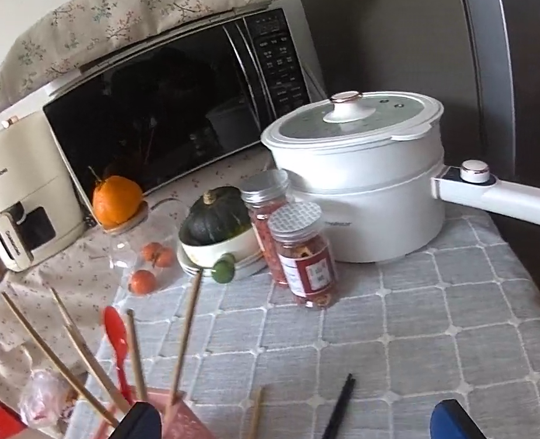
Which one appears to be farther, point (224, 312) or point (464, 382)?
point (224, 312)

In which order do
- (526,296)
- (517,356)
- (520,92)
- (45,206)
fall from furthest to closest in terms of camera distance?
(45,206) → (520,92) → (526,296) → (517,356)

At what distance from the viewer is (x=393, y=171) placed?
37.1 cm

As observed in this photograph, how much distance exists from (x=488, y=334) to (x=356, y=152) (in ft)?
0.75

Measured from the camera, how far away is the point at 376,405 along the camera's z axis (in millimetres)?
281

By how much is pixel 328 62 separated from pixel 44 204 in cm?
73.4

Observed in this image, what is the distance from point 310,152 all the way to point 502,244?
0.28 metres

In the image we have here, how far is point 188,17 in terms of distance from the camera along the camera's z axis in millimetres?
515

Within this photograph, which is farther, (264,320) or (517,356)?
(264,320)

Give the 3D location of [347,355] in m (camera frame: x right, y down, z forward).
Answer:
(0.079, 0.137, 0.341)

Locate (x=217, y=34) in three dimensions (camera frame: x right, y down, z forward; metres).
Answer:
(-0.092, -0.322, 0.555)

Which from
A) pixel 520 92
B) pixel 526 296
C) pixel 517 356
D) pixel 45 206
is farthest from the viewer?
pixel 45 206

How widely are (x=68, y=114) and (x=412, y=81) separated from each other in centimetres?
60.4

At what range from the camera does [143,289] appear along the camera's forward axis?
0.55m

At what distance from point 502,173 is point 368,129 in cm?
27.9

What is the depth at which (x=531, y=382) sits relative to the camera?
23.7 centimetres

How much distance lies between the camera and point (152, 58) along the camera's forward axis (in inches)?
21.21

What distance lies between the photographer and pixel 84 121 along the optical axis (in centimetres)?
53.6

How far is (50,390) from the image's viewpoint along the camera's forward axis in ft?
1.93

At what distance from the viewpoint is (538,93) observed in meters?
0.42

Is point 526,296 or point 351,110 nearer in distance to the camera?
point 526,296

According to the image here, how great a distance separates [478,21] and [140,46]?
51.2 cm

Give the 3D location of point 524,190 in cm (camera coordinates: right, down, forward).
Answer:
(27.1, -4.8, 32.1)
